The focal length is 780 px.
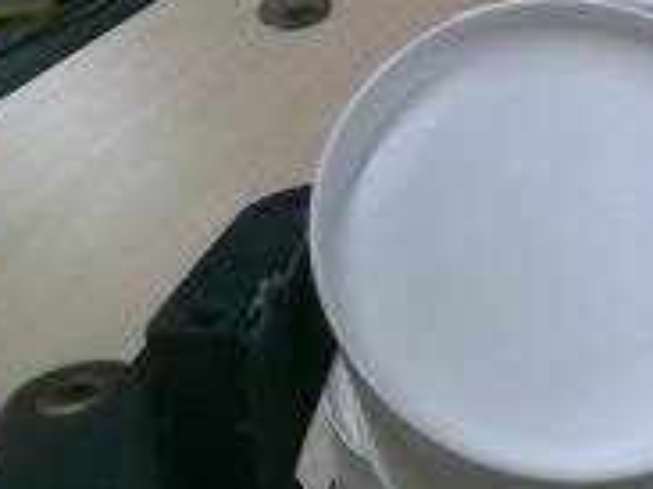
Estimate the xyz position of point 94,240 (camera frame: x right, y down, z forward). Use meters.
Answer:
(-0.112, -0.003, 0.417)

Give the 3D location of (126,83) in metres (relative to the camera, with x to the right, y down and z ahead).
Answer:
(-0.117, -0.097, 0.491)

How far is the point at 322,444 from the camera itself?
0.330 m

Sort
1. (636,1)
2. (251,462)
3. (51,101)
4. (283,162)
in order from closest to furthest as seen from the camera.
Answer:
(251,462) → (636,1) → (283,162) → (51,101)

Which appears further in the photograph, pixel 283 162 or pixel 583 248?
pixel 283 162

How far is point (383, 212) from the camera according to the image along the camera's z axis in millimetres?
82

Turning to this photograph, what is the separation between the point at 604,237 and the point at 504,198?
1.1 centimetres

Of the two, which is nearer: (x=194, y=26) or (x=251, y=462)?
(x=251, y=462)

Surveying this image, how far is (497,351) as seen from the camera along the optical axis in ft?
0.245

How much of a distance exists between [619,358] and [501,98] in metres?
0.031

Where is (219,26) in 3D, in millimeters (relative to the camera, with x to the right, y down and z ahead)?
(-67, -142, 516)

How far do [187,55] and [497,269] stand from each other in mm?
451

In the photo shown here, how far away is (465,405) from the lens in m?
0.073

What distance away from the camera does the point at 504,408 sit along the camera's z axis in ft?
0.239

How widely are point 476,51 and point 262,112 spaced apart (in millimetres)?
382

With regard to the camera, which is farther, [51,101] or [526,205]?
[51,101]

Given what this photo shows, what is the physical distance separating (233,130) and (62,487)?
1.318 feet

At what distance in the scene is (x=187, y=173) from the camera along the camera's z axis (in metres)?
0.437

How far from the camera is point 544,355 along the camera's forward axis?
2.91 inches

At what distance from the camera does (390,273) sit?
0.260ft

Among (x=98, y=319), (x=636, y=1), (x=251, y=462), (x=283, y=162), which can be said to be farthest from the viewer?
(x=283, y=162)

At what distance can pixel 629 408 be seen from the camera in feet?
0.232
